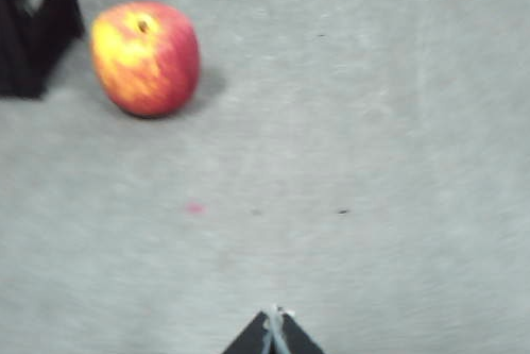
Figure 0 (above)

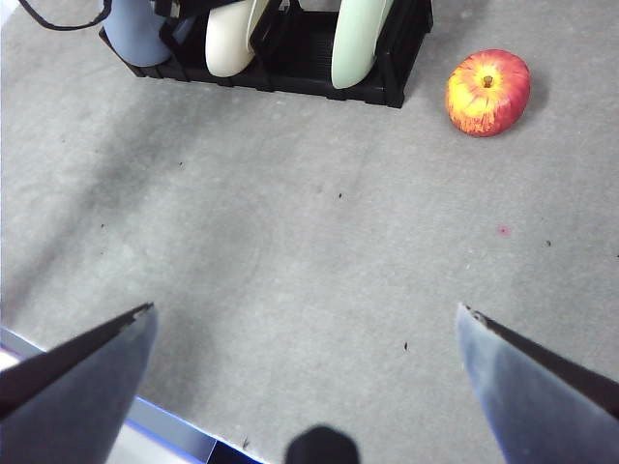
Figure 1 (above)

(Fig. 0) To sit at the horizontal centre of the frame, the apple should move right.
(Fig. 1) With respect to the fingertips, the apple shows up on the right side of the frame.
